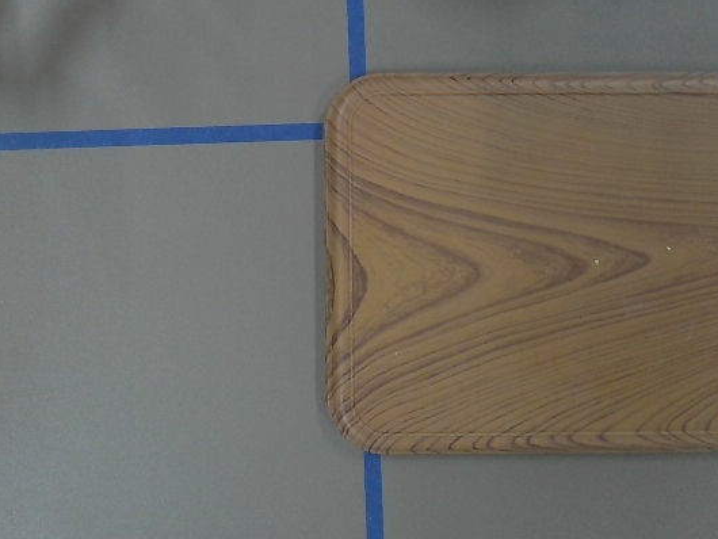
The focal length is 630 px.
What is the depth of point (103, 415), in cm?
36.6
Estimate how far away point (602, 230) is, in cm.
35.9
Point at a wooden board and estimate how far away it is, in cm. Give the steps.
Location: (529, 240)
Edges: (528, 76), (528, 451)
Span in the image = 451 - 76 = 375 px
Physical span ≈ 21.4 cm
Distance = focal length · physical span / span in the image = 630 · 21.4 / 375 = 36.0 cm
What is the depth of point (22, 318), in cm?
36.9
